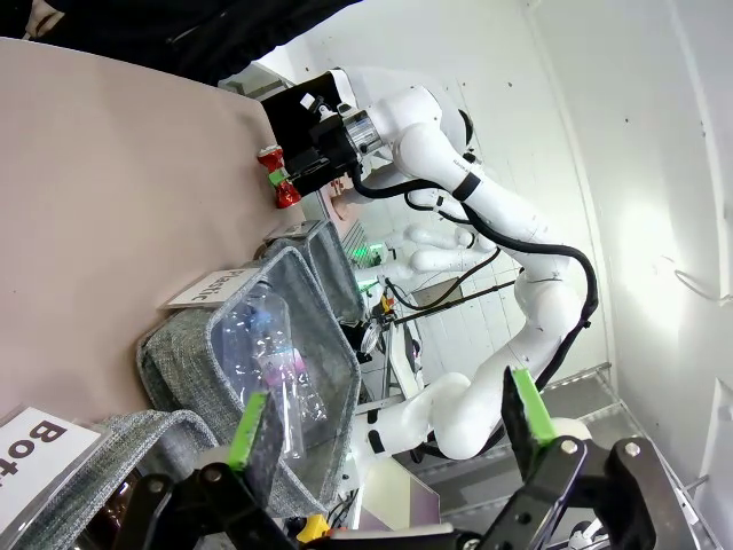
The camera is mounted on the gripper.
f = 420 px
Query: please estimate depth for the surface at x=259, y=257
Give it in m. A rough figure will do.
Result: I'd estimate 0.65 m.
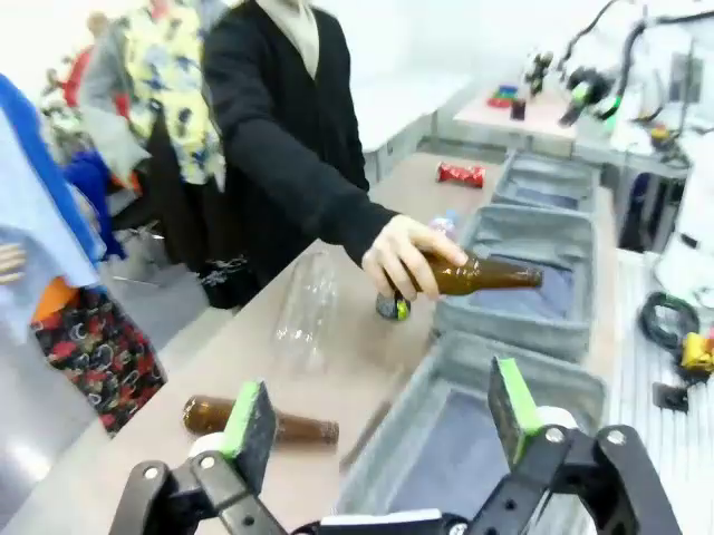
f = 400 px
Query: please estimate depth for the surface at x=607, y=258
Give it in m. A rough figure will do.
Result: I'd estimate 0.70 m.
